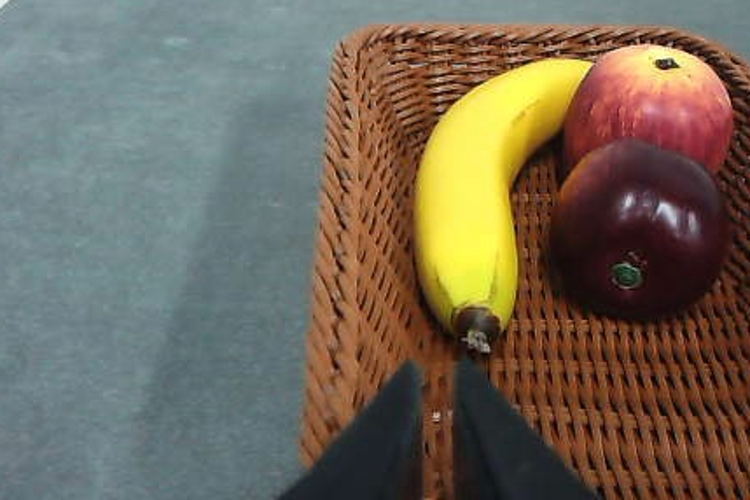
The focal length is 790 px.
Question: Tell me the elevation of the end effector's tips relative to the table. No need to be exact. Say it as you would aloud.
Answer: one hundred sixteen millimetres

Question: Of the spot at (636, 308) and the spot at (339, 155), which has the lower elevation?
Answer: the spot at (636, 308)

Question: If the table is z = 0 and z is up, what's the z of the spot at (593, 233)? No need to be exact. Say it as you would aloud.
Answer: forty-eight millimetres

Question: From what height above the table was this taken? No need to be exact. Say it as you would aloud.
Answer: two hundred seven millimetres

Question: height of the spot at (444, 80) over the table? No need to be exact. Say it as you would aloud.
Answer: forty millimetres

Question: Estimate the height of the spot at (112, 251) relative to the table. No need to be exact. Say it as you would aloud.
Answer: zero millimetres

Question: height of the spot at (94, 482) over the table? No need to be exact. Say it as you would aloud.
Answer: zero millimetres

